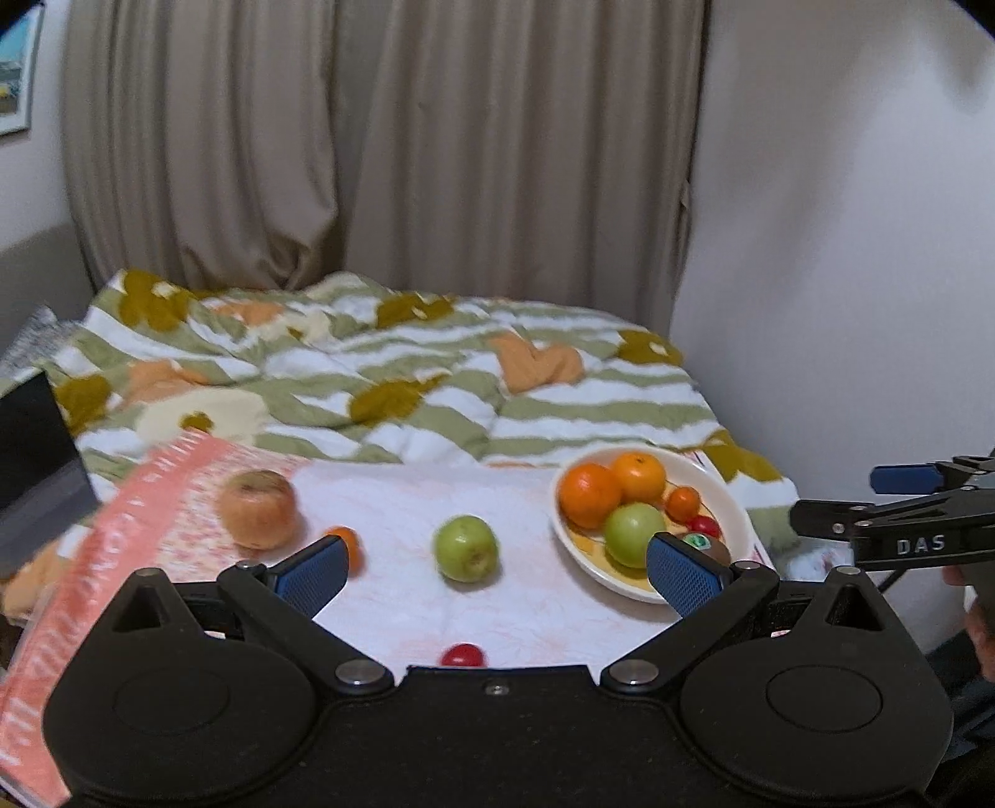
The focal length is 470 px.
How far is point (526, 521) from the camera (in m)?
0.428
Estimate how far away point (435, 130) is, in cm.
117.3
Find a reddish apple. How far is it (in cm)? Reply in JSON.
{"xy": [259, 508], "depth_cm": 33.2}
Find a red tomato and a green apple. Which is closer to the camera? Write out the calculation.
Red tomato: at (464, 656), depth ≈ 28.3 cm
Green apple: at (467, 549), depth ≈ 34.4 cm
Compare the depths: 28.3 < 34.4
Answer: red tomato
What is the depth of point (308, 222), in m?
1.174
